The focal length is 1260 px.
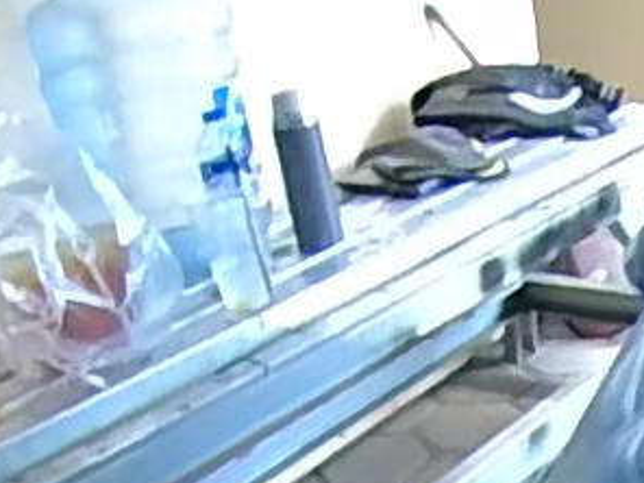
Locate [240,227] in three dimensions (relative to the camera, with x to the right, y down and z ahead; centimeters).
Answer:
(-9.3, -1.6, 147.7)

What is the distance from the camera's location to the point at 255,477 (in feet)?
6.419

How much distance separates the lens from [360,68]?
2.068m

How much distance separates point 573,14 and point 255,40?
0.871 meters

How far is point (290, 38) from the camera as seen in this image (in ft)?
6.389

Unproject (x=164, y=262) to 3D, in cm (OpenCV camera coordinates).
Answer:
(-17.3, 2.3, 141.1)

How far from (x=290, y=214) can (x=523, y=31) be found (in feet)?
3.007

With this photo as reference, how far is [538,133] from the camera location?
1943mm

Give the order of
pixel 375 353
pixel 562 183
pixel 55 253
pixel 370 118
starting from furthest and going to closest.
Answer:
pixel 370 118
pixel 562 183
pixel 375 353
pixel 55 253

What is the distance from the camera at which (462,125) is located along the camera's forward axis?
197.3 cm

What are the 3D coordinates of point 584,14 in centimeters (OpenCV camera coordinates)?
(52.6, -45.6, 252.9)

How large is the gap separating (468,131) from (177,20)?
479 mm

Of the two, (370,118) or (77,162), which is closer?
(77,162)

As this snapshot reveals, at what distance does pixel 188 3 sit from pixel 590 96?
0.672m

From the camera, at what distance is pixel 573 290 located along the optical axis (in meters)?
2.407

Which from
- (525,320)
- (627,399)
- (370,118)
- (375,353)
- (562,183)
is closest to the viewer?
(627,399)

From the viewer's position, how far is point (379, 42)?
2084mm

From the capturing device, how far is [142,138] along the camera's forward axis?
1692 mm

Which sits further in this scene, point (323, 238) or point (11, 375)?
point (323, 238)

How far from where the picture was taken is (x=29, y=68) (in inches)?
62.93

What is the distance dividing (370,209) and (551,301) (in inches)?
31.92

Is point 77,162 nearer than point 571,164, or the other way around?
point 77,162

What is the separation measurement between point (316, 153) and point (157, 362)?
0.373 metres
